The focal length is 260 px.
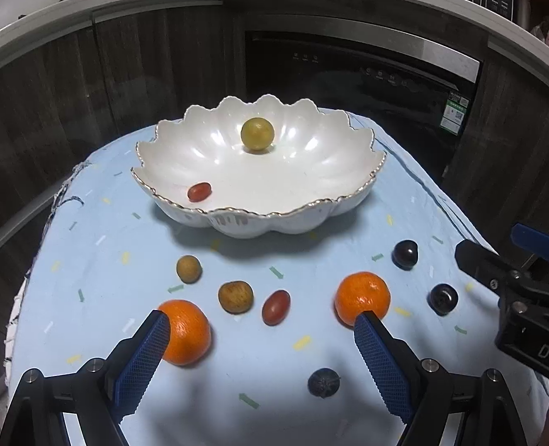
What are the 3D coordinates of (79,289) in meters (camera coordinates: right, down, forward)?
(-0.195, 0.063, 0.193)

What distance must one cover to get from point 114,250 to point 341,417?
0.262 meters

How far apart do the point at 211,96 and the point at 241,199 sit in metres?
0.537

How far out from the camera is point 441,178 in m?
0.483

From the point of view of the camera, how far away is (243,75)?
0.675m

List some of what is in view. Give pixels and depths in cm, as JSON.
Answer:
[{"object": "light blue cloth", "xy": [224, 418], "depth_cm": 13.2}, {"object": "round green fruit", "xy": [258, 134], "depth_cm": 34.2}, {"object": "blueberry", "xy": [323, 383], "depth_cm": 14.4}, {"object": "small red tomato", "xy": [199, 191], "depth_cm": 27.5}, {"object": "scalloped white bowl", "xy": [307, 211], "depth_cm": 18.7}, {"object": "red grape", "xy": [276, 307], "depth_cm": 18.5}]

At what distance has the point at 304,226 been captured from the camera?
211mm

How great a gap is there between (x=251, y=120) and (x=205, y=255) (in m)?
0.214

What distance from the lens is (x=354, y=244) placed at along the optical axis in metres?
0.251

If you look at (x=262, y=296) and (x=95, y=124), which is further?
(x=95, y=124)

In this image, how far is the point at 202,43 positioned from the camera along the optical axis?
53.9 centimetres

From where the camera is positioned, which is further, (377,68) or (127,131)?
(127,131)

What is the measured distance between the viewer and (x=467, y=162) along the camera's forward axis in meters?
0.418

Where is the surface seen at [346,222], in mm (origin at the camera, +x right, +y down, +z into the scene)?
(79, -1, 273)

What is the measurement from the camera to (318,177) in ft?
1.058

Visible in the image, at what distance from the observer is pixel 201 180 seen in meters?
0.313

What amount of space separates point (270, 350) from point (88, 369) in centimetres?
13.9

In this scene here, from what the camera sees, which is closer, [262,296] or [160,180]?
[262,296]
